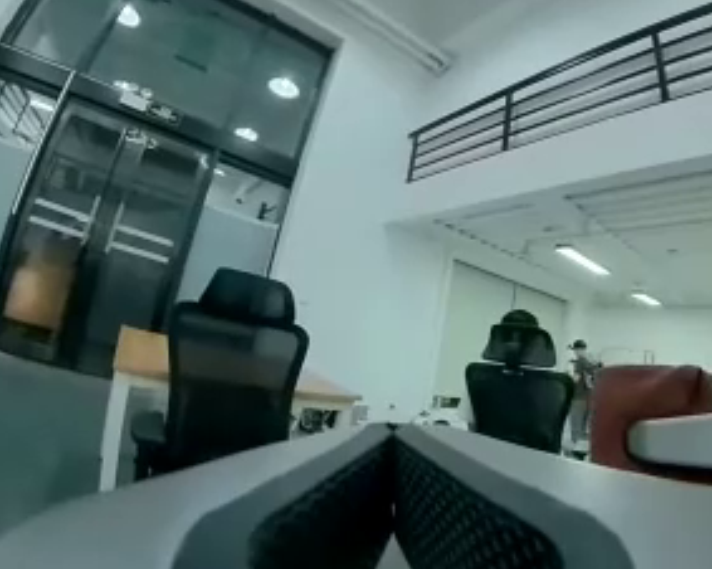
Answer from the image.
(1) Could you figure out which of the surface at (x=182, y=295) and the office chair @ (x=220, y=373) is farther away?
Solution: That's the surface at (x=182, y=295).
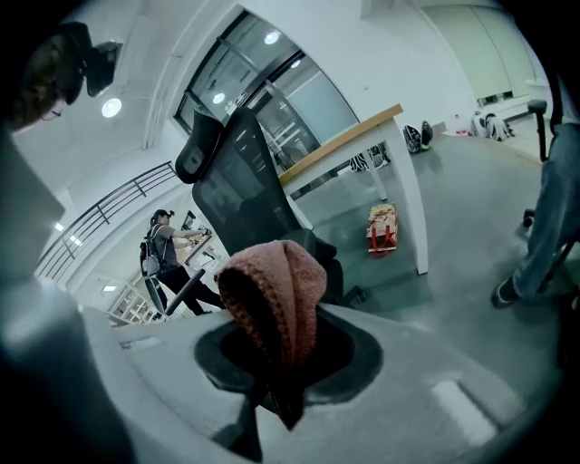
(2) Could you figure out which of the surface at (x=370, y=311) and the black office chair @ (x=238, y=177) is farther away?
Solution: That's the surface at (x=370, y=311).
